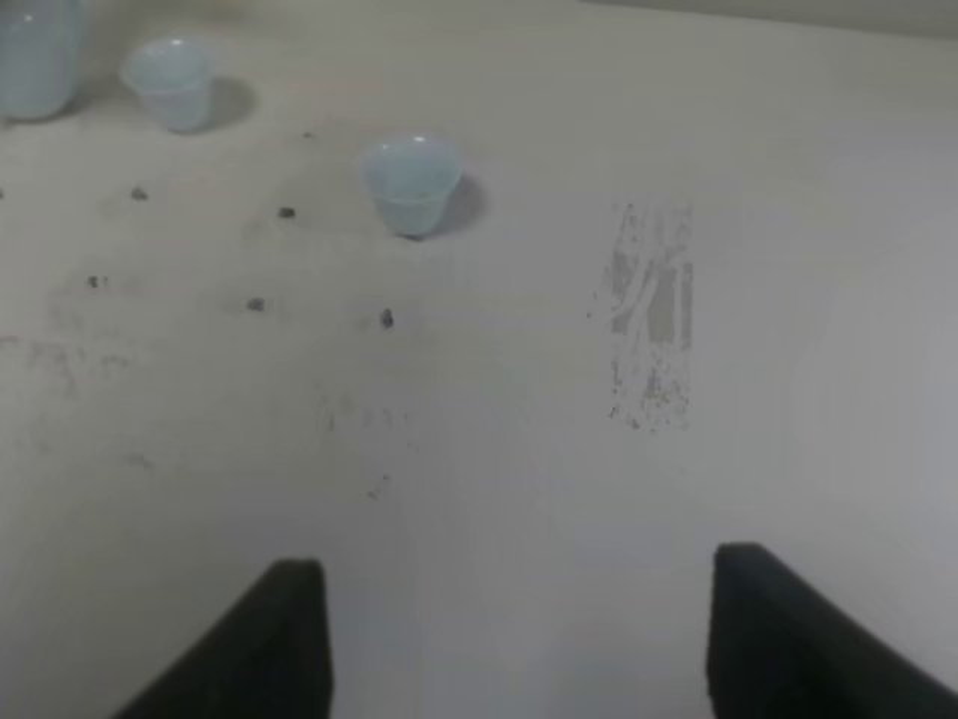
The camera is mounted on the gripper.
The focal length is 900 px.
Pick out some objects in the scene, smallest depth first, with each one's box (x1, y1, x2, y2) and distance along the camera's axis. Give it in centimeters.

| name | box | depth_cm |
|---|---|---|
| translucent plastic cup | [361, 135, 463, 238] | 52.8 |
| translucent plastic cup | [121, 37, 213, 133] | 59.0 |

